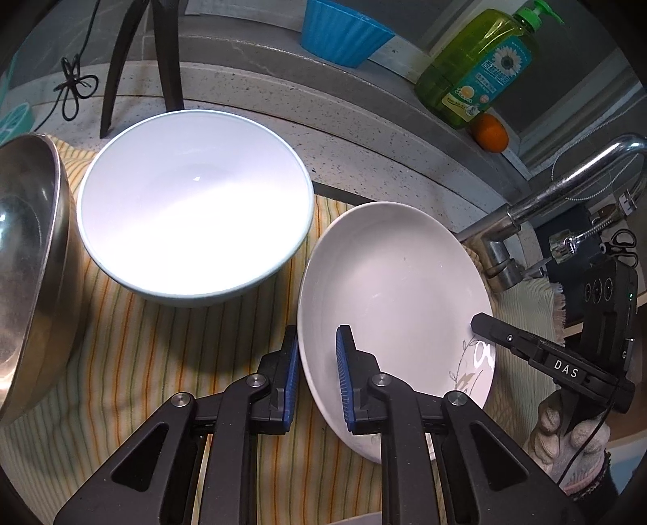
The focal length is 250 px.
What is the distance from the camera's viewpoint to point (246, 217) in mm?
94

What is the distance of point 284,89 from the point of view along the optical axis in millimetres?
223

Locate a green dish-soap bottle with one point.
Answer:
[477, 64]

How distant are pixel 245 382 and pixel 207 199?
71 millimetres

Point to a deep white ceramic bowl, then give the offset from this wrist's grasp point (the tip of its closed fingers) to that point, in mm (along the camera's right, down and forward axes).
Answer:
(194, 217), offset (-47, -54, -46)

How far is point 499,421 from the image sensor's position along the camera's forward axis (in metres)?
0.19

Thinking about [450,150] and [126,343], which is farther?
[450,150]

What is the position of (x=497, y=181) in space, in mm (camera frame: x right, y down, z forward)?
(316, -155, 339)

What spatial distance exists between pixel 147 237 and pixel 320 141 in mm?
250

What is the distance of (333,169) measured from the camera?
0.26 m

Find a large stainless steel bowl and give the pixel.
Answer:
(29, 267)

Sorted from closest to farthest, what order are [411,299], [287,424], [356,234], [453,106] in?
[287,424], [356,234], [411,299], [453,106]

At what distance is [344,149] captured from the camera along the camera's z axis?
283mm

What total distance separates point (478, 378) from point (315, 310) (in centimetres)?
15.6

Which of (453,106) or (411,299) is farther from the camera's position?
(453,106)

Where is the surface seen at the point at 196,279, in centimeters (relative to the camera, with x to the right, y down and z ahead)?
(-4.0, 0.4, 7.4)

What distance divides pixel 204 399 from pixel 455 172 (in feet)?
1.36

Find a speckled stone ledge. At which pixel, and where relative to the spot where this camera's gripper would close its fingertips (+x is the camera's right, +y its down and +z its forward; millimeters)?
(364,134), offset (58, -206, 150)

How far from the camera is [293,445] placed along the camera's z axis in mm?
116

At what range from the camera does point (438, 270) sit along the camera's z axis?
0.632ft

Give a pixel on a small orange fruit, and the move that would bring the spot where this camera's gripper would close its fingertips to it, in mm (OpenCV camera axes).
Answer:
(491,130), offset (272, -254, 148)

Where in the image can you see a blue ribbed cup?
[344, 35]

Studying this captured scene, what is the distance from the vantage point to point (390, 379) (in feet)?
0.26
